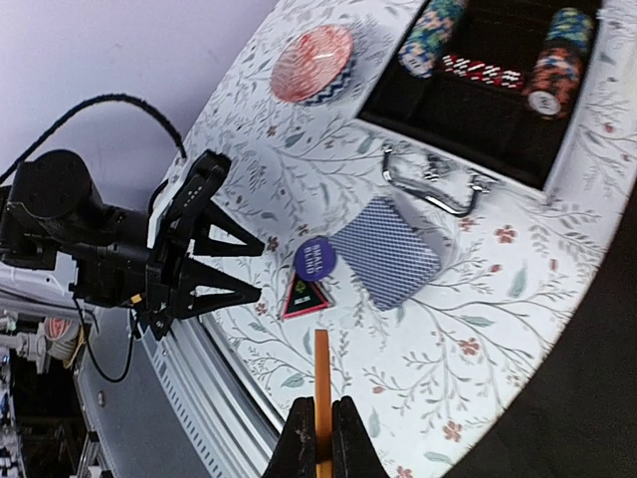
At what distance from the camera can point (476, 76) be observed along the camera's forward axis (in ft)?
0.911

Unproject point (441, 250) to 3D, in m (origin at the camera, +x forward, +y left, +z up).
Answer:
(0.281, -0.104, -0.012)

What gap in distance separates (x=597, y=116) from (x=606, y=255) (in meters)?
0.124

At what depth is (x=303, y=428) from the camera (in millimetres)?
74

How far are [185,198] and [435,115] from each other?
24.1 centimetres

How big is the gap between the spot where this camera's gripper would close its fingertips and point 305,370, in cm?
25.2

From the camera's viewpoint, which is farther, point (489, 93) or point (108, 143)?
point (108, 143)

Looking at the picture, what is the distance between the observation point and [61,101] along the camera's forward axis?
457 millimetres

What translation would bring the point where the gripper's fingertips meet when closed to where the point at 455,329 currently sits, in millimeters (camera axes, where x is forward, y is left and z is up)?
(165, -110, -23)

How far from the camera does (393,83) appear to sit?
0.323 meters

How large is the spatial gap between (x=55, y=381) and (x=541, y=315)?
4163mm

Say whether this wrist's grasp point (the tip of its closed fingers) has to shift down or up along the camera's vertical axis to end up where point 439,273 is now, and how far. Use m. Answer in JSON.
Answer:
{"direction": "up", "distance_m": 0.021}

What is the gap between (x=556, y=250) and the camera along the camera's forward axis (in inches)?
8.77

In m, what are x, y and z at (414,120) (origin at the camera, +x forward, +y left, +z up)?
(0.310, -0.092, 0.113)

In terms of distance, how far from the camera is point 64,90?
0.450 m

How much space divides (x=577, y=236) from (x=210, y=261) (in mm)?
433

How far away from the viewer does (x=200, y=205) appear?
0.249 meters

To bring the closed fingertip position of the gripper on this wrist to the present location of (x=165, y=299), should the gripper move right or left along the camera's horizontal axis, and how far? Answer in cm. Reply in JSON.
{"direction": "left", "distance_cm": 13.5}

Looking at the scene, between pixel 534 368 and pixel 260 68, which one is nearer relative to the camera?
pixel 534 368

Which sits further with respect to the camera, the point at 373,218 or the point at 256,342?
the point at 256,342

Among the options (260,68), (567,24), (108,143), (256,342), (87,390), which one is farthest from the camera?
(87,390)

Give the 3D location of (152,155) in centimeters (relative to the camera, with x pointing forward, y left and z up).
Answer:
(63.7, 35.0, 16.9)

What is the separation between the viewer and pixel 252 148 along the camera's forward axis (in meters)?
0.466

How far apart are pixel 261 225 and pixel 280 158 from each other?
3.51 inches

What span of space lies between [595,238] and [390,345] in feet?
0.647

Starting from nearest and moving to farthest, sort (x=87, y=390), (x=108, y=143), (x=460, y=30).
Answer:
(x=460, y=30) → (x=108, y=143) → (x=87, y=390)

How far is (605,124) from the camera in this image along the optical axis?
0.210 meters
